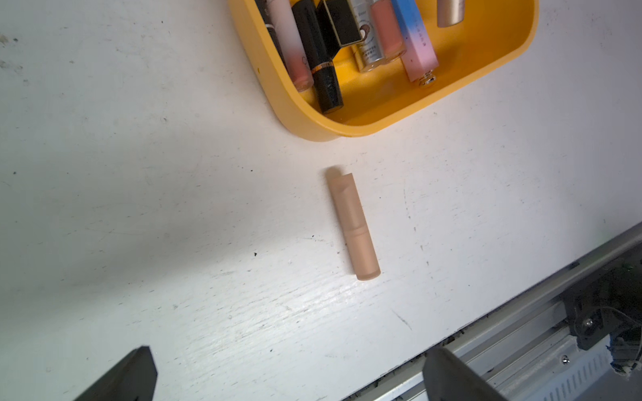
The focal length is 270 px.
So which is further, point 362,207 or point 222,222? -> Point 362,207.
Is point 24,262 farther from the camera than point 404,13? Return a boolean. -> False
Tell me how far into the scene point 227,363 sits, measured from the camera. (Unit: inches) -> 7.6 inches.
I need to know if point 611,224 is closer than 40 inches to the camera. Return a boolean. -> True
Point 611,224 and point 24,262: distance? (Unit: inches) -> 24.4 inches.
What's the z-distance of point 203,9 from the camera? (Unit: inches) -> 7.9 inches.
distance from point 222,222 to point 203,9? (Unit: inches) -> 5.9 inches.
